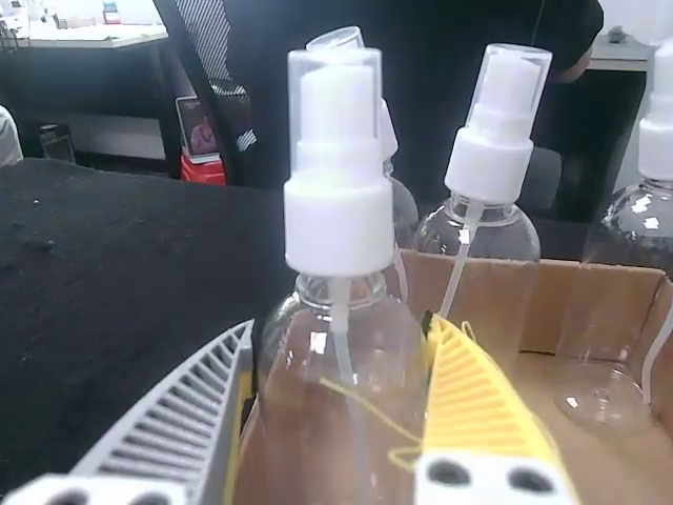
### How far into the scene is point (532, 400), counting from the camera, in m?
It's 0.249 m away.

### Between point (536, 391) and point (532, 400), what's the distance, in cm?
Approximately 0.7 cm.

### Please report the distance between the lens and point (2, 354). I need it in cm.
30.6 cm, roughly.

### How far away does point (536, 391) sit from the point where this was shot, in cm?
25.3 cm or so.

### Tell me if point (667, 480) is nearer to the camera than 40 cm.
yes

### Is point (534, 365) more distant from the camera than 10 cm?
yes

